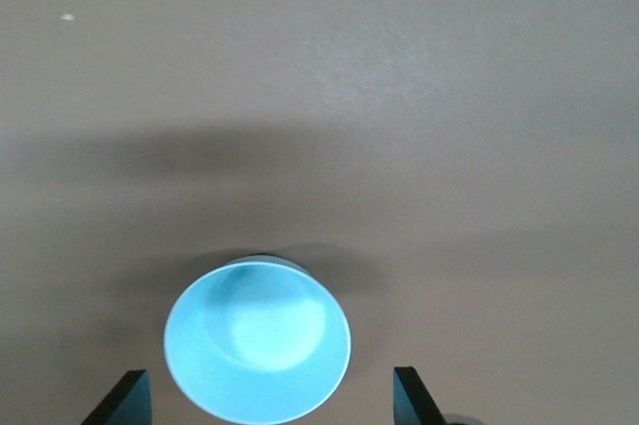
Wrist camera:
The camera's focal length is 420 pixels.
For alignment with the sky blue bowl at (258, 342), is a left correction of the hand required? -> yes
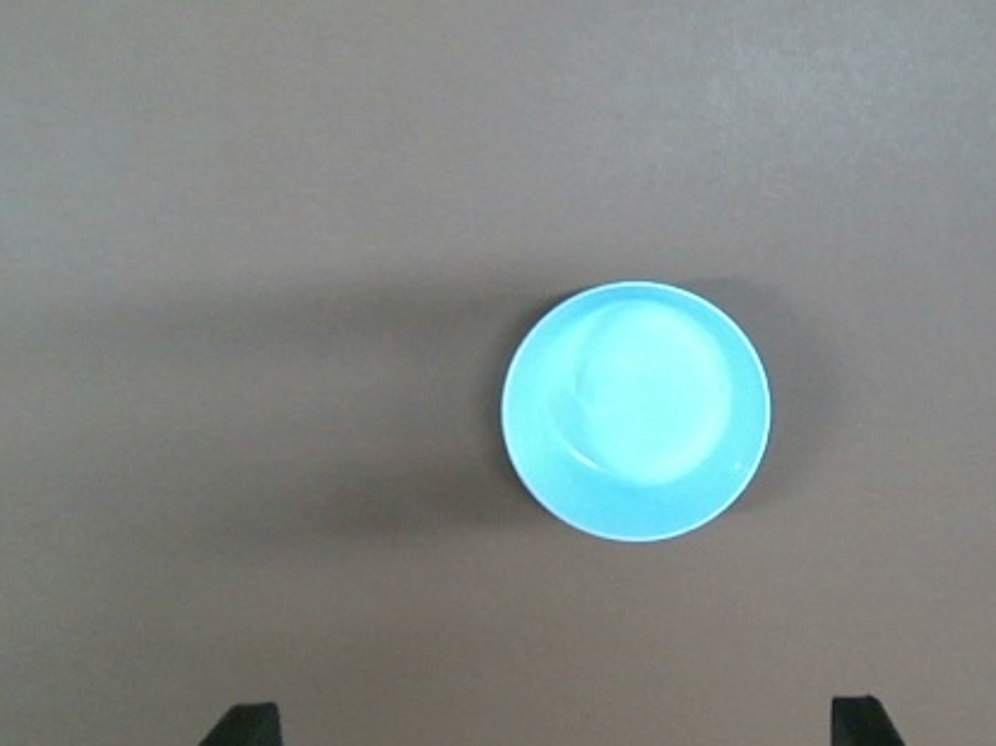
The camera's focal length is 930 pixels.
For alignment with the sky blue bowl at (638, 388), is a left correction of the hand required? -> no
